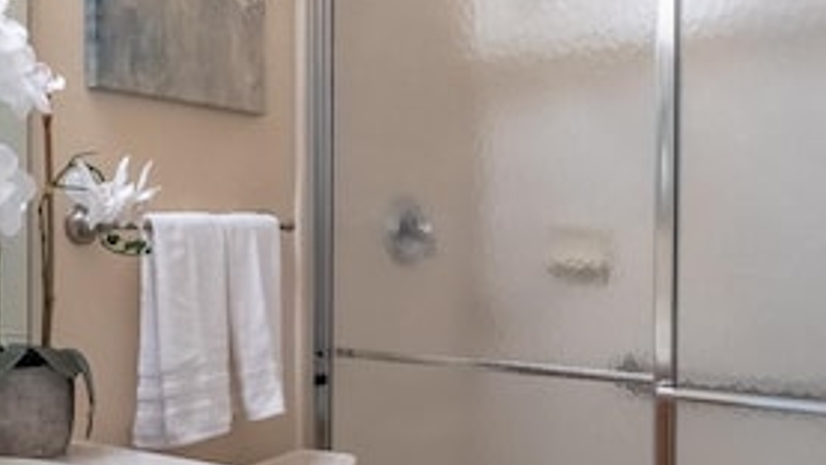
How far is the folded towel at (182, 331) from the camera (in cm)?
137.0
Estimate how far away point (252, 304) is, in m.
1.488
